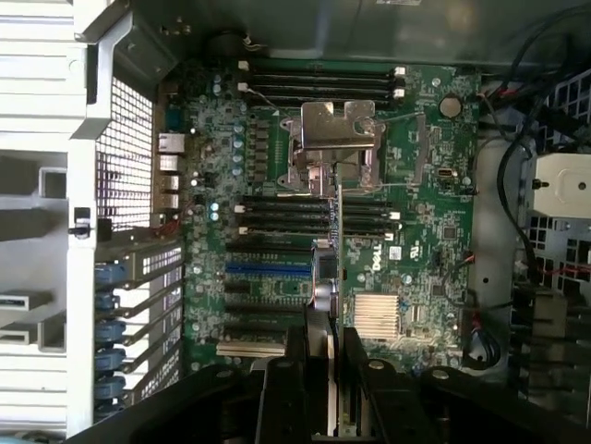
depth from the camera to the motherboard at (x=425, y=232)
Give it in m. about 0.357 m
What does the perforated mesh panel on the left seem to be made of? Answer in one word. Metal
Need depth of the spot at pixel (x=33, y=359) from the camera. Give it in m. about 0.393 m
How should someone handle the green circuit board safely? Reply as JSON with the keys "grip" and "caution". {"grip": "hold it by its edges, without pressing on the components", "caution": "disconnect the power and ground yourself first to avoid static damage"}
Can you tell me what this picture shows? It shows the inside of an open desktop computer seen from above, with a green Dell motherboard, slots and cables, and a dark gripper reaching in from the bottom holding a thin, upright part.
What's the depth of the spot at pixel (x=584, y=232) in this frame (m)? about 0.288 m
